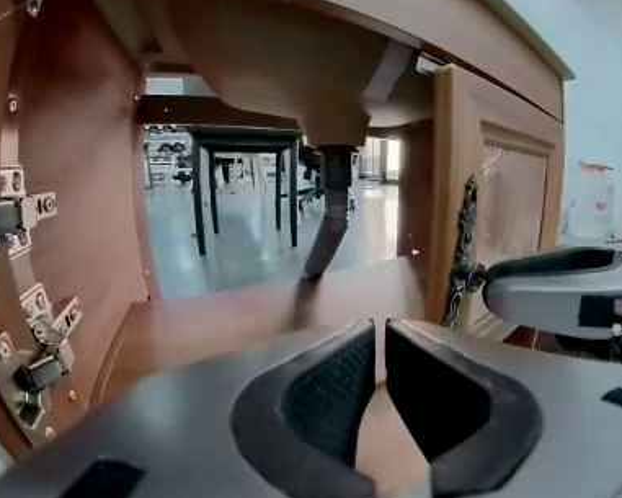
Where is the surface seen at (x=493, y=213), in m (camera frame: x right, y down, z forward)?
(0.166, -0.028, 0.185)

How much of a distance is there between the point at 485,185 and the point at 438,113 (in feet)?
0.262

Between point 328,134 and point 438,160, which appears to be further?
point 328,134

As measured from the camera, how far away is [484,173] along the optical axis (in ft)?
0.533

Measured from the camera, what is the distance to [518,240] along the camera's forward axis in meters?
0.221

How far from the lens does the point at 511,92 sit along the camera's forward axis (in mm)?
155

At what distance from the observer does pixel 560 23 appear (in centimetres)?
97.5

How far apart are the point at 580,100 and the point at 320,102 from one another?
2.861 metres

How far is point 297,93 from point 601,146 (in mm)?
2810

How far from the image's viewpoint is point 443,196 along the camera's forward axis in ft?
0.501

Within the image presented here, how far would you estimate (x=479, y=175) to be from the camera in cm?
15.5

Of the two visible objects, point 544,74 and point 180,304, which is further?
point 180,304

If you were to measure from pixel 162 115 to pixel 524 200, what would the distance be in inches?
21.39

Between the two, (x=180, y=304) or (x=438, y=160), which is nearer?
(x=438, y=160)

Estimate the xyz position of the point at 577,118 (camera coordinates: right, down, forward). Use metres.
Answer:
(2.443, -1.142, 1.231)

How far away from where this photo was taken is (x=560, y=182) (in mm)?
227

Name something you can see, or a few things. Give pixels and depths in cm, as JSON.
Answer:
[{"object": "drain pipe", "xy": [332, 216], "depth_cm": 31.7}]

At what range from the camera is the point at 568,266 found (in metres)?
0.118
